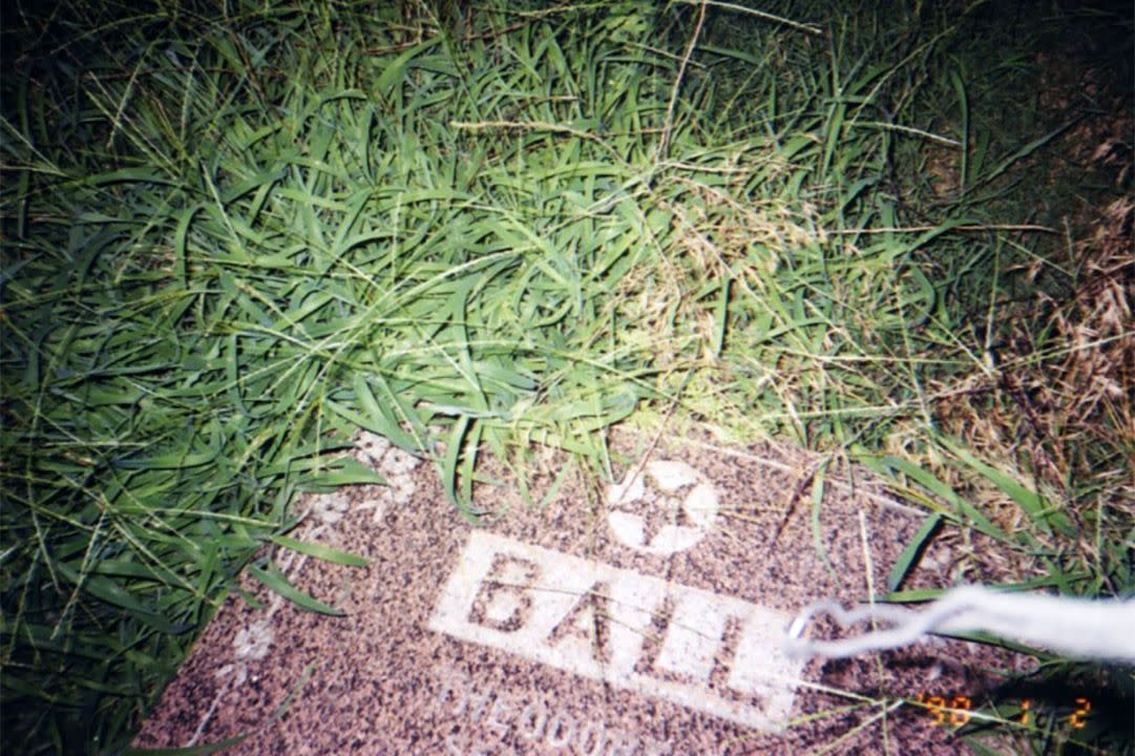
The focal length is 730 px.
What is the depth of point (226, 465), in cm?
51.6
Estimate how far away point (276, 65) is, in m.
0.672
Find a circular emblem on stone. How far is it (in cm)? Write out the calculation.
Pixel: (661, 507)
Edge pixels: (607, 517), (716, 499)
Span in pixels = sqrt((716 - 607)^2 + (517 - 499)^2) = 110 px
Real span ≈ 7.5 cm
Depth = focal length * real span / span in pixels = 730 * 7.5 / 110 = 49.8 cm
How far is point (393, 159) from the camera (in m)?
0.635
